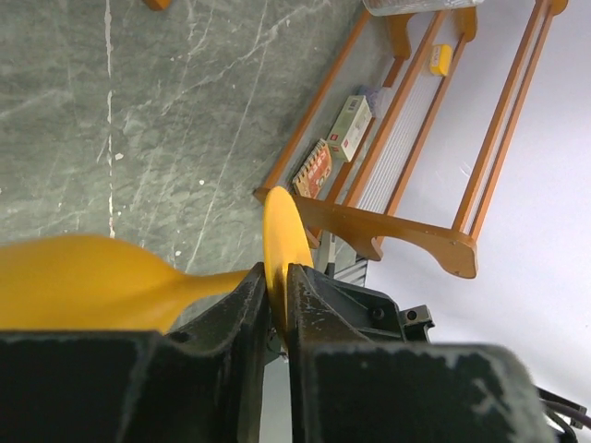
Prompt: Which is farther out, the surface at (68, 88) or the surface at (506, 164)? Return JSON.
Response: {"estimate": "surface at (506, 164)"}

Prompt: Which has the larger depth value, the surface at (249, 255) or the surface at (331, 169)? Return JSON.
Response: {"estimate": "surface at (331, 169)"}

Prompt: Distance between the surface at (76, 213) and the surface at (68, 88) please
In cm, please. A rough figure will do. Return JSON.
Response: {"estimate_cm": 12}

Prompt: How far away does the surface at (76, 213) sit from the point where this was shot in cm? A rough figure will do. Return JSON.
Response: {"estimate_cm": 35}

Prompt: Give the 3D distance separating the surface at (497, 380) and the surface at (331, 169). In cm, please. A rough figure will do. Return JSON.
Response: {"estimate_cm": 65}

Prompt: Distance of the surface at (497, 380) from camera < 1.4 centimetres? Return JSON.
Response: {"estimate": false}

Prompt: What is the direct line distance between the surface at (249, 255) and the surface at (30, 233) in cm? A rough figure will do. Return JSON.
Response: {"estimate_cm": 30}

